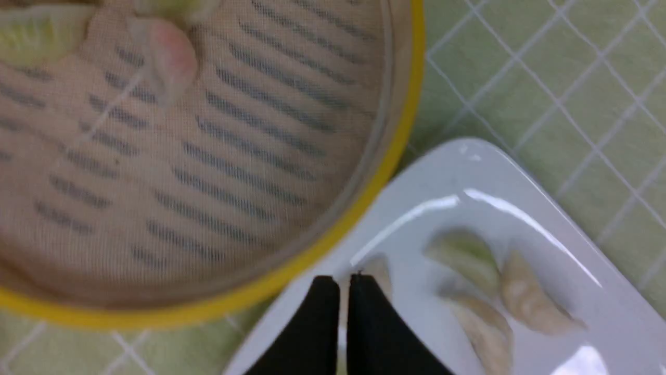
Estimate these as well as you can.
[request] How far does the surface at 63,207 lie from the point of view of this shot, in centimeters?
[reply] roughly 22.4cm
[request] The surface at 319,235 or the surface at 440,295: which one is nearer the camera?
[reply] the surface at 319,235
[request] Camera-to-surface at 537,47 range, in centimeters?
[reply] roughly 31.4cm
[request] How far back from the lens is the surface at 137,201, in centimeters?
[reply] roughly 23.4cm
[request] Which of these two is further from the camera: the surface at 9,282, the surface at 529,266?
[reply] the surface at 529,266
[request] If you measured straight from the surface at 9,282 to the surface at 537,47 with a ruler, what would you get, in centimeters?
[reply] roughly 32.1cm
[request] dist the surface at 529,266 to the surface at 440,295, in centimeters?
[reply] roughly 5.7cm
